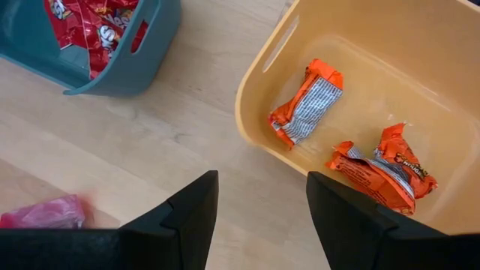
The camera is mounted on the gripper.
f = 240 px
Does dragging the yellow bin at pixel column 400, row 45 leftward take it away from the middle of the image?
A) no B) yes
A
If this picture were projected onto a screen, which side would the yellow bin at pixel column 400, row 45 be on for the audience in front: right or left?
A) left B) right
B
